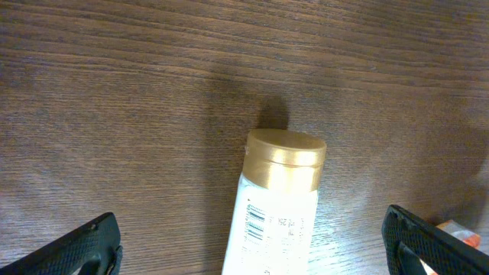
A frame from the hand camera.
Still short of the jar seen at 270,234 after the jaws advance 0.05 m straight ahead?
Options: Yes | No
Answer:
No
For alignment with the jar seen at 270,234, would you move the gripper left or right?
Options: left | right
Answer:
right
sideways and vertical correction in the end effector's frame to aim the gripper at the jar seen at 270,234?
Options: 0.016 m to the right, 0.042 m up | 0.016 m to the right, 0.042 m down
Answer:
0.016 m to the right, 0.042 m down
